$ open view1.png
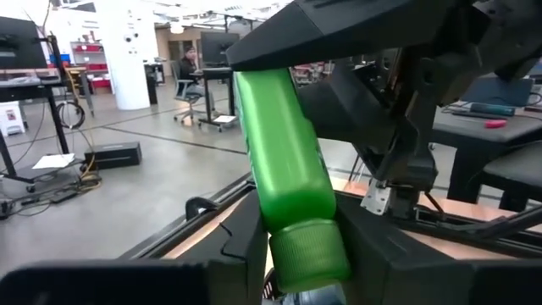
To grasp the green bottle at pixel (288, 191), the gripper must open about 0.023 m.
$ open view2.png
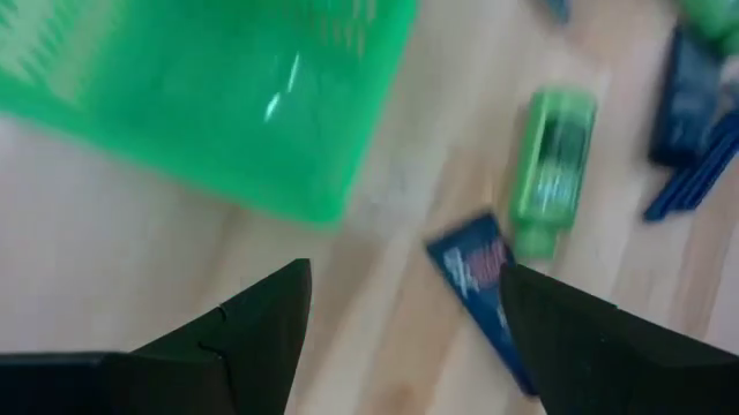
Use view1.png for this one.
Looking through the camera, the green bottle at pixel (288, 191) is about 0.082 m away.
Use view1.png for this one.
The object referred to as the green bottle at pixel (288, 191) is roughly 0.076 m long.
